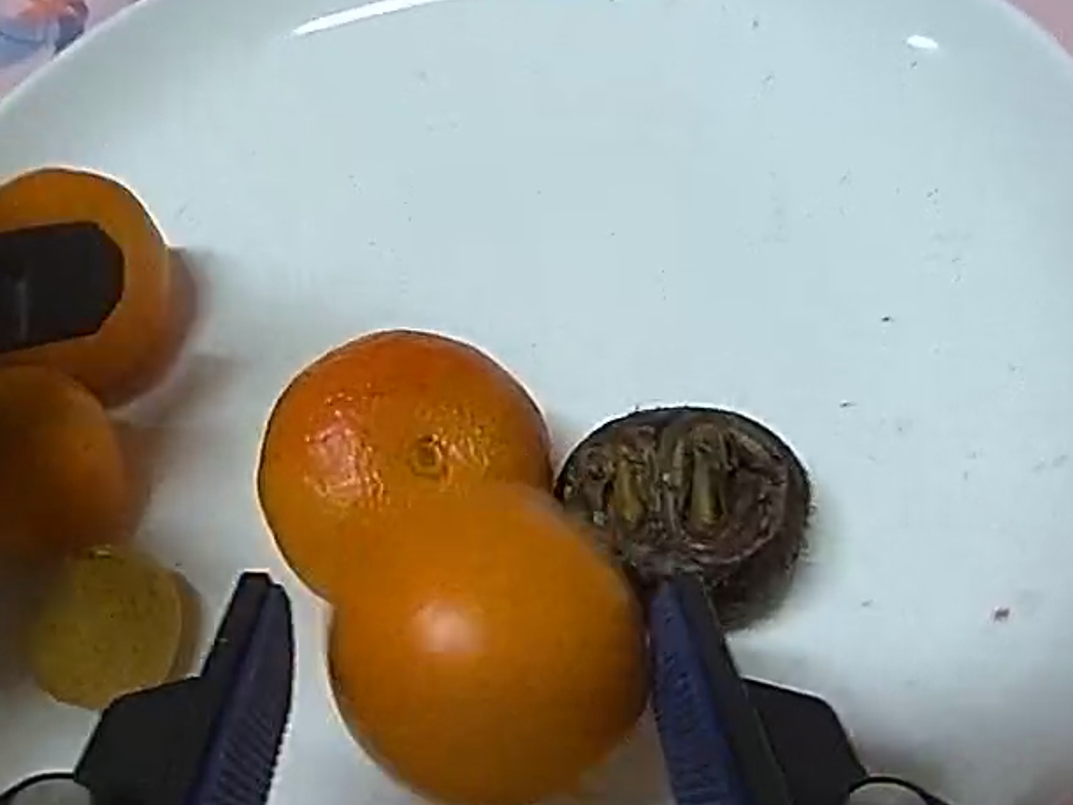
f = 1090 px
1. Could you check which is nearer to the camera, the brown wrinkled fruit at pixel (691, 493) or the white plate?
The nearer one is the brown wrinkled fruit.
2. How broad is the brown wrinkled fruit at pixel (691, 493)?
0.037 metres, roughly.
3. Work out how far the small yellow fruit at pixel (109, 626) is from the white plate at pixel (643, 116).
About 0.149 metres apart.
